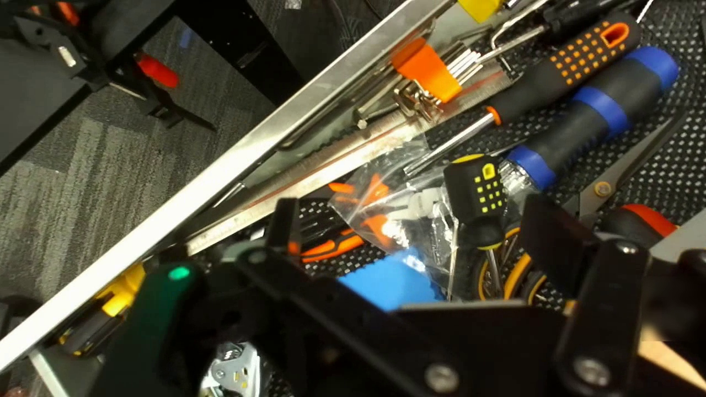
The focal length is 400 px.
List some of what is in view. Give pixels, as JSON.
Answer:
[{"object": "scissors", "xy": [518, 273]}]

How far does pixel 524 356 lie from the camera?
7.7 cm

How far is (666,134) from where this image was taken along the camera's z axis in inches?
11.68

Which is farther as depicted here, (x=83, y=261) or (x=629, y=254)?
(x=83, y=261)

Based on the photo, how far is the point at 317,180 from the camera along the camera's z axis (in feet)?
0.979

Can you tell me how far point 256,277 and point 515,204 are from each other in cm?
22.1

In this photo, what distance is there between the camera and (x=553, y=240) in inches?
5.17

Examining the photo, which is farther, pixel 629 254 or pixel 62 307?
pixel 62 307

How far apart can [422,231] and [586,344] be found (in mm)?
206

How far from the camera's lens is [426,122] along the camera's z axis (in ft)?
0.996

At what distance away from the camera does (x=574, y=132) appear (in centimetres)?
28.0

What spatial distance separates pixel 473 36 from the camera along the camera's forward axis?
0.323 meters

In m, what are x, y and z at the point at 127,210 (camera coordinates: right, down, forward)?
(-0.583, 0.028, 1.046)

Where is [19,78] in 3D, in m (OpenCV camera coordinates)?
(-0.306, -0.111, 0.370)

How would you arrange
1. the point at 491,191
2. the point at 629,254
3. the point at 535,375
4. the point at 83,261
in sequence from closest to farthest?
the point at 535,375, the point at 629,254, the point at 491,191, the point at 83,261

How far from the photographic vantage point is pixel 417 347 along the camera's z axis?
7.1 centimetres

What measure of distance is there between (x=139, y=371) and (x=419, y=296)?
0.199m

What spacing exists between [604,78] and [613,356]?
284 millimetres
